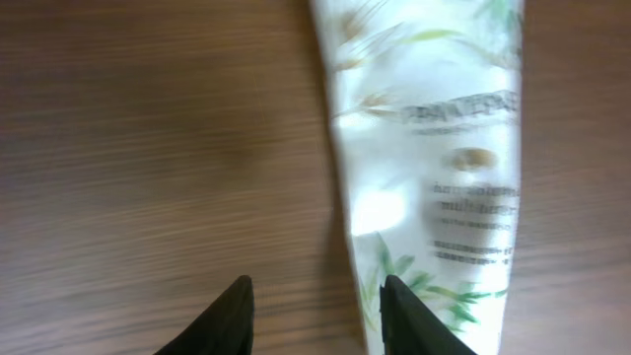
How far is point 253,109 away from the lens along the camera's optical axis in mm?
125

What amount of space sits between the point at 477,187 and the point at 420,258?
0.132 feet

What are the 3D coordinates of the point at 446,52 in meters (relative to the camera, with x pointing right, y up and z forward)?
(0.052, 0.048, 0.123)

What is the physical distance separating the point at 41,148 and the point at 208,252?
73 mm

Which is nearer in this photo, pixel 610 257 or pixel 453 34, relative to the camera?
pixel 453 34

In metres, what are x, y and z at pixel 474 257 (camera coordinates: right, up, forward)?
(0.074, -0.037, 0.145)

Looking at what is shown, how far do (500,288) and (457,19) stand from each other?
12.3cm

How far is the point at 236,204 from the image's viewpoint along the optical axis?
0.14 metres

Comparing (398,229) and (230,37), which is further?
(398,229)

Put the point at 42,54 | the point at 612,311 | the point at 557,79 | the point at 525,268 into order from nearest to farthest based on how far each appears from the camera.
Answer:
the point at 42,54
the point at 557,79
the point at 525,268
the point at 612,311

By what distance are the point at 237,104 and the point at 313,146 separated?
3.4 centimetres

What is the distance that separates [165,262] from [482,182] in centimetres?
14.1

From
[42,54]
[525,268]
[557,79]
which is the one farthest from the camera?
[525,268]

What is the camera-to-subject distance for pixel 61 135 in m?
0.12

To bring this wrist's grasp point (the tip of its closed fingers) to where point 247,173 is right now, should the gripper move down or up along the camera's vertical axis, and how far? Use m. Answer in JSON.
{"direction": "up", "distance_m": 0.036}

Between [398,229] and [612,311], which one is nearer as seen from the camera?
[398,229]

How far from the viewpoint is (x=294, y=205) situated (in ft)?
0.46

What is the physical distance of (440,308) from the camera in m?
0.15

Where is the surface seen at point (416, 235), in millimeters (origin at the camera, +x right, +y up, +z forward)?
(47, -26, 144)

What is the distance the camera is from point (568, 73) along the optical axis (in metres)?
0.14

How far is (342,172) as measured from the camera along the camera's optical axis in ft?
0.45

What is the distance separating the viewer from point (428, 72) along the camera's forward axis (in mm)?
125

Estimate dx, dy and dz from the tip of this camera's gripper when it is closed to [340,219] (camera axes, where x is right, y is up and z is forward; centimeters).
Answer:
(1.3, 1.5, 5.0)

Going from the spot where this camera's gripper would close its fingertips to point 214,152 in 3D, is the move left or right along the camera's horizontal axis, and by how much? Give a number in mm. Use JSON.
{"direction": "left", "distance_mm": 39}

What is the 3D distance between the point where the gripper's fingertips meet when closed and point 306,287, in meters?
0.06

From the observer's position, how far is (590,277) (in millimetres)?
182

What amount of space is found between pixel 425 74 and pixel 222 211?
9.9 cm
